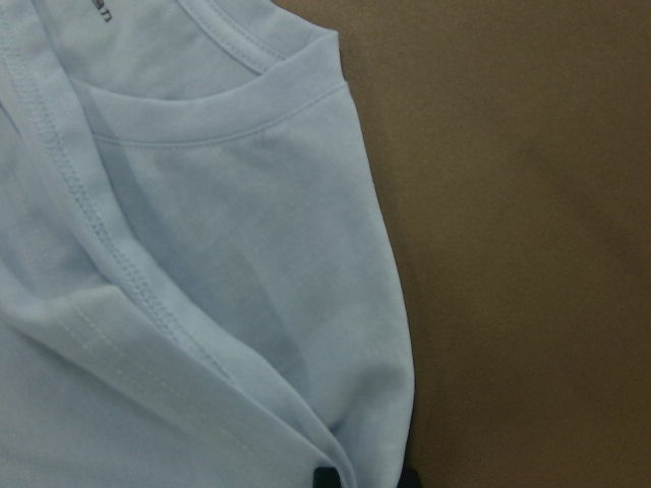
Operator: Report the point-to-point distance between the surface at (28, 192) and the surface at (185, 33).
a: 4.7 in
b: 3.3 in
Robot: b
Operator: Estimate the distance that separates the surface at (112, 448) and the surface at (209, 149).
a: 1.2 in
b: 1.8 in
c: 2.8 in
d: 4.3 in
Robot: d
Operator: the surface at (185, 33) further than 5 in from cam
a: No
b: Yes
Robot: b
Operator: Which has the larger depth value, the surface at (103, 144) or the surface at (508, 461)?
a: the surface at (103, 144)
b: the surface at (508, 461)
Robot: a
